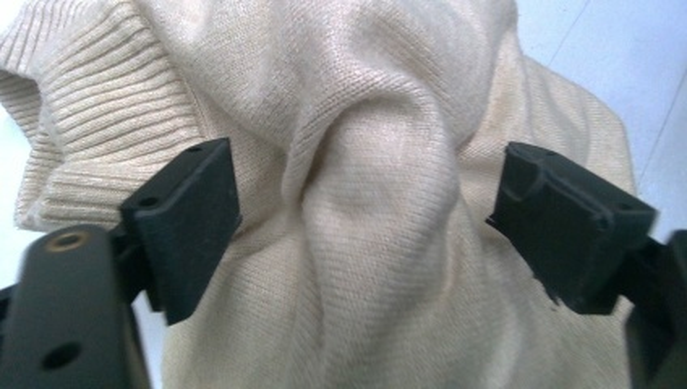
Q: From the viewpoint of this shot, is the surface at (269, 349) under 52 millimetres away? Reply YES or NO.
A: NO
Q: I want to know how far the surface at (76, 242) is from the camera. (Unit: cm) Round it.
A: roughly 6 centimetres
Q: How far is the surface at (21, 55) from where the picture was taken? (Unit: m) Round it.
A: roughly 0.16 metres
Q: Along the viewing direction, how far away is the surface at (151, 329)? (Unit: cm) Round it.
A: roughly 16 centimetres
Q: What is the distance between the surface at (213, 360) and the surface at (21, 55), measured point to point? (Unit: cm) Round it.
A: roughly 16 centimetres
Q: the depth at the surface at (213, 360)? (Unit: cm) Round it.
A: roughly 11 centimetres
